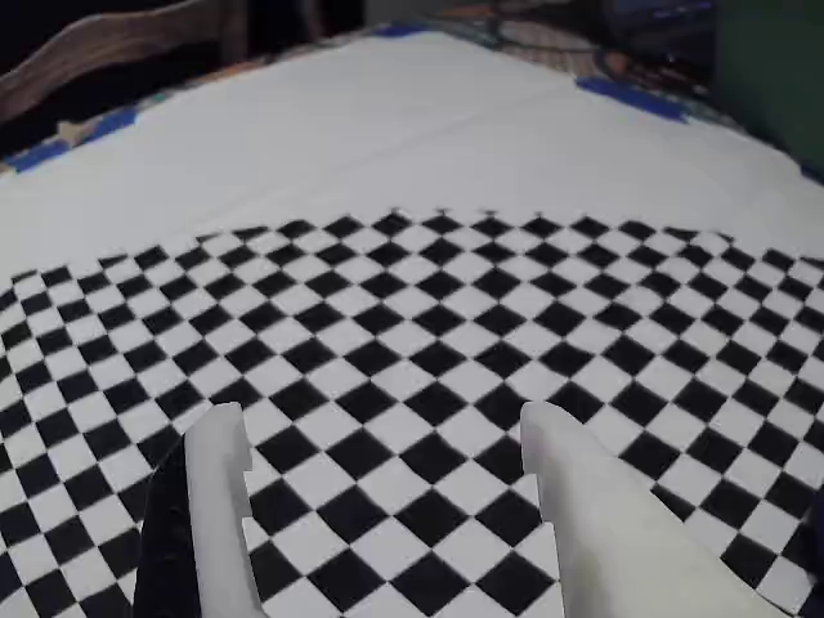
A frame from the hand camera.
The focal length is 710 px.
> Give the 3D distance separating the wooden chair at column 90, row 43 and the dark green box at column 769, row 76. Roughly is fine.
roughly 65 cm
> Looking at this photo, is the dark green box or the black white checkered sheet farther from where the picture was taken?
the dark green box
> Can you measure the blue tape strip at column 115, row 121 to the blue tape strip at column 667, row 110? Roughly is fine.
roughly 50 cm
